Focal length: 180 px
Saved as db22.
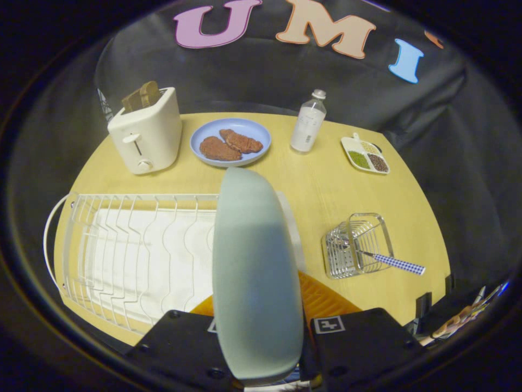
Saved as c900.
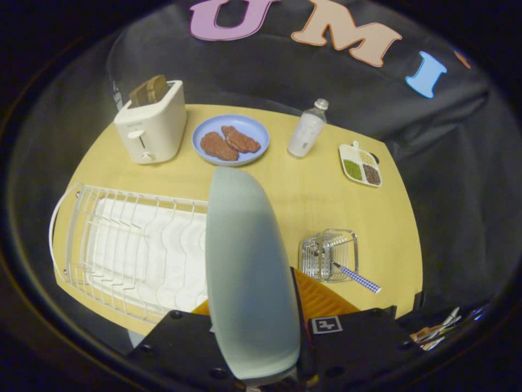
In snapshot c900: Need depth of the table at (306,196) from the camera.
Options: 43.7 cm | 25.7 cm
43.7 cm
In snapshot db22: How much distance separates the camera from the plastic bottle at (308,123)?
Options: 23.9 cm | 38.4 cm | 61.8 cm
38.4 cm
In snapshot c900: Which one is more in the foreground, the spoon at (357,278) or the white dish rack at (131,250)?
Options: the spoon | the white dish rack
the spoon
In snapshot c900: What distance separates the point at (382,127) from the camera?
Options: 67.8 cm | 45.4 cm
67.8 cm
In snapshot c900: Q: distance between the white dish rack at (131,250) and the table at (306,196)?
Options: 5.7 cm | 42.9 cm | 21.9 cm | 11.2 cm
42.9 cm
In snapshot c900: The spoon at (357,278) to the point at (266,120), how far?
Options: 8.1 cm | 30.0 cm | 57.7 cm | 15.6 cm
57.7 cm
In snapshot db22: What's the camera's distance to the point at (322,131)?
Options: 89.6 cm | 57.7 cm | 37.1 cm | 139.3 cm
57.7 cm
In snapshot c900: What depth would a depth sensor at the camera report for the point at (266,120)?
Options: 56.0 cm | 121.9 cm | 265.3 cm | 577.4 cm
56.0 cm
